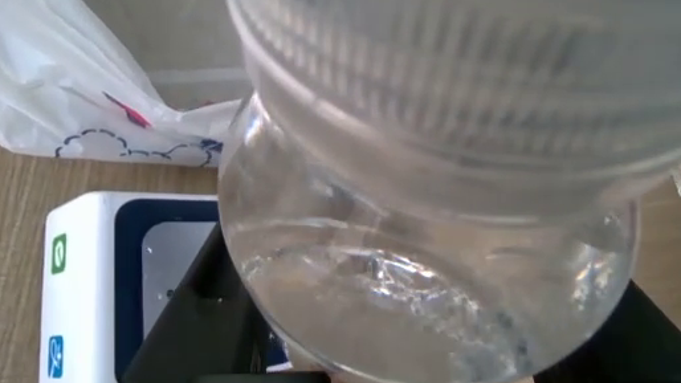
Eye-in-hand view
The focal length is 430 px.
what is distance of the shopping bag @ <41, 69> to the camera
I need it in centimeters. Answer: 21.8
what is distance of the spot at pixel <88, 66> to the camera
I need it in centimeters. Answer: 20.4
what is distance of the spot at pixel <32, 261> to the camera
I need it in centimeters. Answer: 22.6
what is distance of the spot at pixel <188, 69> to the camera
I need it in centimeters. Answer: 31.9
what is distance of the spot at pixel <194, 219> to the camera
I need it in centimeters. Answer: 23.3
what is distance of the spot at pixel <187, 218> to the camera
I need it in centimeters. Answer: 23.1
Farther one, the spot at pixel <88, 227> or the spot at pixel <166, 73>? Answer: spot at pixel <166, 73>
